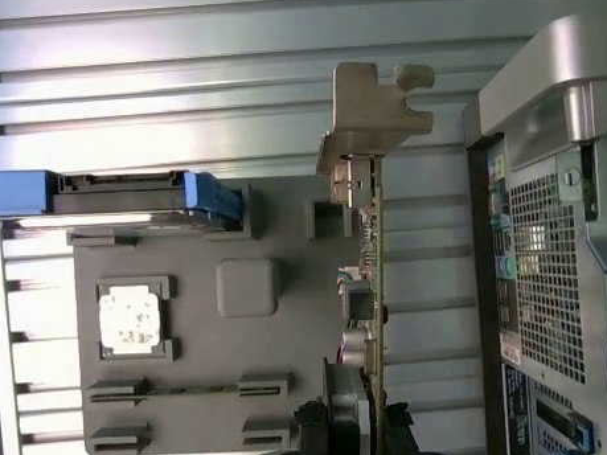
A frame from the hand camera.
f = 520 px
### Say the depth of the gpu located at (374, 311). Tell me briefly.
15cm.

### Does the spot at (291, 208) appear closer to the camera than the bracket located at (364, 124) in this picture? (yes/no)
No

### From this vantage point, how far off is the spot at (65, 306)? Tell me briefly.
Depth: 41cm.

### Distance from camera to the spot at (37, 357): does it exceed 30cm? (yes/no)
Yes

### what is distance of the spot at (216, 221) to the camera
Tell me briefly.
Estimated at 31cm.

### Which is nearest the camera out of the spot at (542, 248) and the spot at (187, 113)? Tell me briefly.
The spot at (542, 248), by the look of it.

